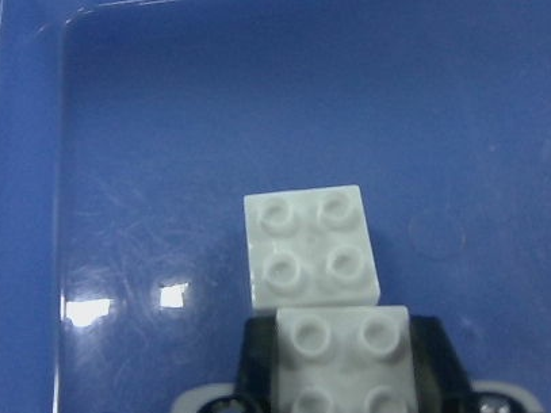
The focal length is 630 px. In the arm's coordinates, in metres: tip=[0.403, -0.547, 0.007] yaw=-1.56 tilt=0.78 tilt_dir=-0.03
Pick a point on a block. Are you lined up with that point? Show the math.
Block: pixel (310, 248)
Spot straight below the gripper: (342, 356)
Error right in the image: about -0.009 m
Error up in the image: about 0.023 m
Image right, in the arm's axes = (cos(yaw), sin(yaw)) = (cos(-1.56), sin(-1.56)) = (0.011, -1.000)
Image up, in the arm's axes = (-sin(yaw), cos(yaw)) = (1.000, 0.011)
Move = error right * image right + error up * image up = -0.009 * (0.011, -1.000) + 0.023 * (1.000, 0.011) = (0.023, 0.009) m
Goal = tip + move = (0.403, -0.547) + (0.023, 0.009) = (0.426, -0.538) m
Distance to move = sqrt(0.023^2 + 0.009^2) = 0.025 m
Lined up (within 0.02 m)? 0.025 >= 0.02, so no
